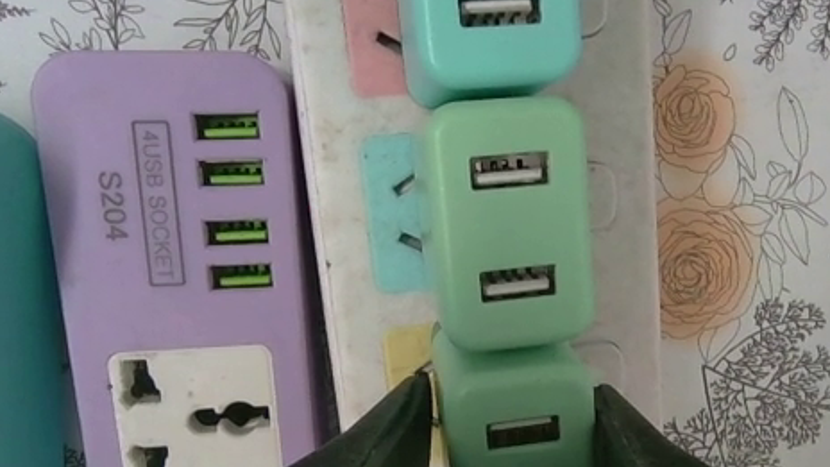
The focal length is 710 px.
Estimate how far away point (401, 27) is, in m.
0.129
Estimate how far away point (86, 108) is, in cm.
13.8
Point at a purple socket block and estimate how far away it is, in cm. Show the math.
Pixel: (136, 292)
Edge pixels: (63, 299), (304, 266)
Span in the image = √((304 - 63)² + (299 - 266)²) = 243 px
True span ≈ 4.9 cm
Distance = focal length × true span / span in the image = 710 × 4.9 / 243 = 14.3 cm
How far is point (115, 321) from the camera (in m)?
0.147
